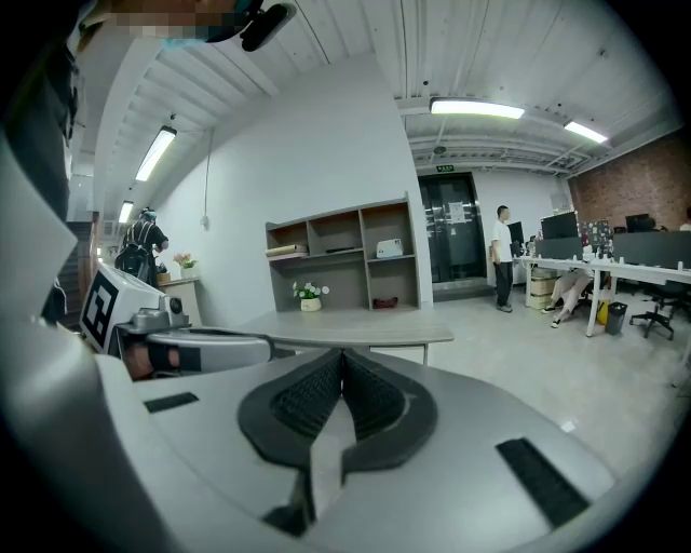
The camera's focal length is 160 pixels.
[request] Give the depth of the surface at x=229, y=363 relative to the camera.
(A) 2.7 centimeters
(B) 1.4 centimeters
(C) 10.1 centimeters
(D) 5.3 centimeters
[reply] C
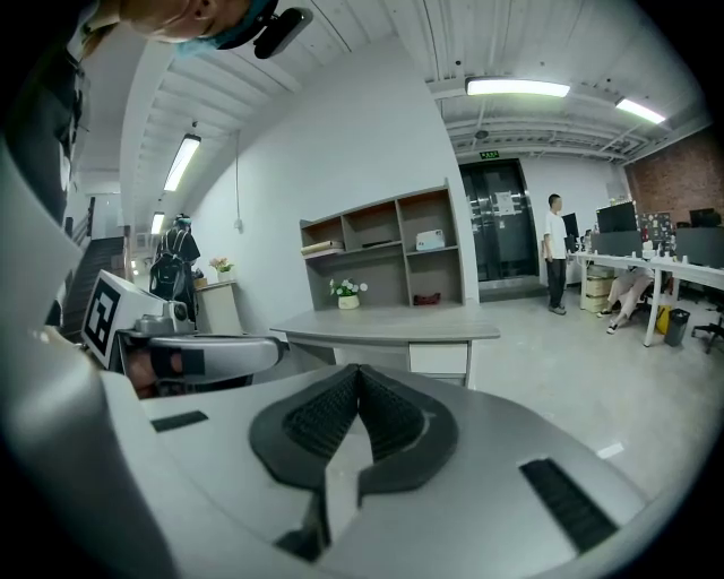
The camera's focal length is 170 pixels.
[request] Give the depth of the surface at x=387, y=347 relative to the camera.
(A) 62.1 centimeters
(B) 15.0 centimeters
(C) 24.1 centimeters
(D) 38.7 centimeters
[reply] A
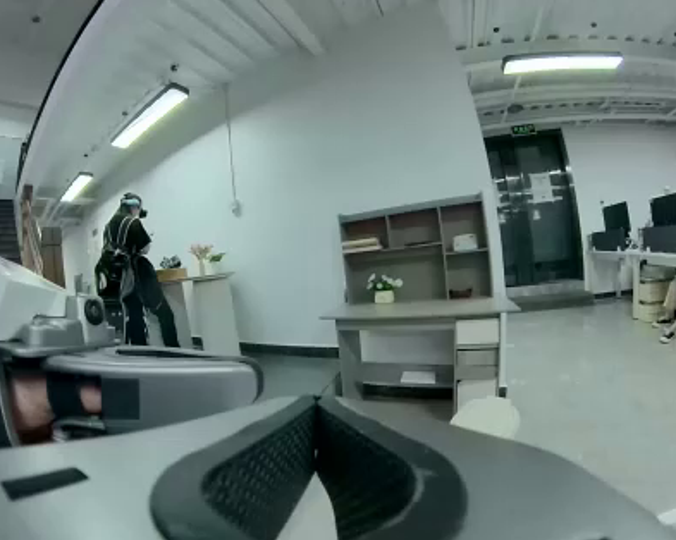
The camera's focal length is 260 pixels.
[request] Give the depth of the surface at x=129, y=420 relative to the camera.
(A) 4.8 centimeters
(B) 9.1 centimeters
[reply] B
